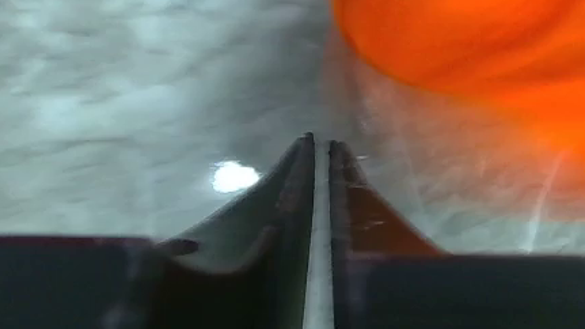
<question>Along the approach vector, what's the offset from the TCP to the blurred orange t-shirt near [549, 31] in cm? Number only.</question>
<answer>4.8</answer>
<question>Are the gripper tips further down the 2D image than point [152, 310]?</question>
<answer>no</answer>
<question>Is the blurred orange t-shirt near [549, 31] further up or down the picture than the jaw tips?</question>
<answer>up</answer>
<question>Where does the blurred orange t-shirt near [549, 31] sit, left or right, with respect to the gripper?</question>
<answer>right</answer>
